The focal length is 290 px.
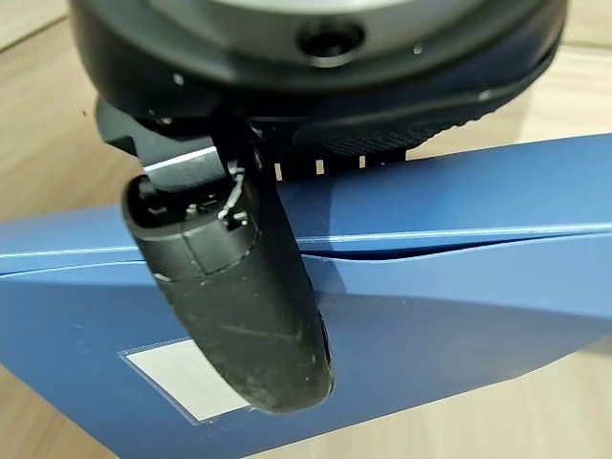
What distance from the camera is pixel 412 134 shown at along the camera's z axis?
6.8 centimetres

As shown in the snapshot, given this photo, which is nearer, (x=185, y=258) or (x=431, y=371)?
(x=185, y=258)

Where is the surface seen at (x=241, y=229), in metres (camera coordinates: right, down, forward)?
(-0.014, -0.002, 0.062)

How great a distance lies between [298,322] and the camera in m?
0.076

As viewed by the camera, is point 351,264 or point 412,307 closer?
point 351,264

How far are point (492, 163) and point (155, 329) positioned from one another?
14.9 cm

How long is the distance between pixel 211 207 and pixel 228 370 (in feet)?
0.158

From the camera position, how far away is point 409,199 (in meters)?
0.098

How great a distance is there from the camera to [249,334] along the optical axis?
74 millimetres

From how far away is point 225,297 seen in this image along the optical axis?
6.8 cm

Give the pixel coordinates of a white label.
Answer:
(177, 378)

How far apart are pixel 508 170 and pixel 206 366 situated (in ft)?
0.499

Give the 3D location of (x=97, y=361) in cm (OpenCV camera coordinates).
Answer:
(-9.7, 5.7, 13.5)

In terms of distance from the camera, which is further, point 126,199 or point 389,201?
point 389,201

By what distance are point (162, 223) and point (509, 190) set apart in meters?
0.109

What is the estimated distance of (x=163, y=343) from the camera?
123mm

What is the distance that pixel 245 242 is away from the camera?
63 millimetres

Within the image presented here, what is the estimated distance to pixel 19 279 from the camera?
0.099 meters
